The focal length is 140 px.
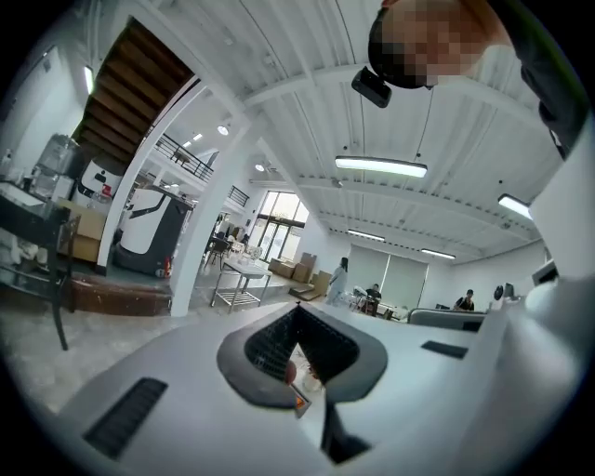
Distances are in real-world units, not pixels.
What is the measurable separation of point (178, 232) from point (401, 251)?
5.580m

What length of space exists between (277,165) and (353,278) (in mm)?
4168

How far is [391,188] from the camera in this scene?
2143 millimetres

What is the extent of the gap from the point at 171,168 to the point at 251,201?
3.702 meters

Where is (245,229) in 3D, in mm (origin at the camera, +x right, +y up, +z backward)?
(-2119, 207, -5722)

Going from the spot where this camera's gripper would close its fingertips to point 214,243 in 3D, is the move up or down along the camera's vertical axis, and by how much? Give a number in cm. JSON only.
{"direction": "down", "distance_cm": 14.7}

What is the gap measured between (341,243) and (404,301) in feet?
9.922

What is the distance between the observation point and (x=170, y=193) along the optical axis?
1330 millimetres

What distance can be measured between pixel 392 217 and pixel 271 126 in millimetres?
3308

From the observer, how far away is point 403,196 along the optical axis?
203.4 centimetres

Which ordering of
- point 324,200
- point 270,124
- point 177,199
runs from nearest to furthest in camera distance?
point 177,199
point 270,124
point 324,200

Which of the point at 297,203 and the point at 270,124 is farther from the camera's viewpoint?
the point at 297,203

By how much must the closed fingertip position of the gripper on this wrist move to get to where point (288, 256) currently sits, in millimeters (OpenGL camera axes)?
(-293, -771, -5084)

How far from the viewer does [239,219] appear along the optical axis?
19.265 ft

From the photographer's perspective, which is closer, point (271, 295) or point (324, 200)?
point (271, 295)

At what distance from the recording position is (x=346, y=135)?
1597 mm

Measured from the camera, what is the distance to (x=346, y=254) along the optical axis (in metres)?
4.678

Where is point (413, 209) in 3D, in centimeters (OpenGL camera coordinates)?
(249.7, 52.3, -247.9)

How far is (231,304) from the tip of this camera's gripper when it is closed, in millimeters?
1995

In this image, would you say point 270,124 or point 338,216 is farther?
point 338,216

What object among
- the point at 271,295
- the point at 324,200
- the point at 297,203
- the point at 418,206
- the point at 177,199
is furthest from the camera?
the point at 297,203

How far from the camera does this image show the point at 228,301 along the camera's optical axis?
1.882 meters

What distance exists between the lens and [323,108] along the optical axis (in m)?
1.325

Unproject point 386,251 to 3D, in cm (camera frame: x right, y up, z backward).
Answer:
(301.5, -58.5, -423.4)

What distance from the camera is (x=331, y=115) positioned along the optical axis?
1389 millimetres

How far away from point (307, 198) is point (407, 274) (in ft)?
13.376

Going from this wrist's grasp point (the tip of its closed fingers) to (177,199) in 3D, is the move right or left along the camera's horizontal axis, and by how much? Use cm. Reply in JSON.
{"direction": "left", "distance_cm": 148.1}
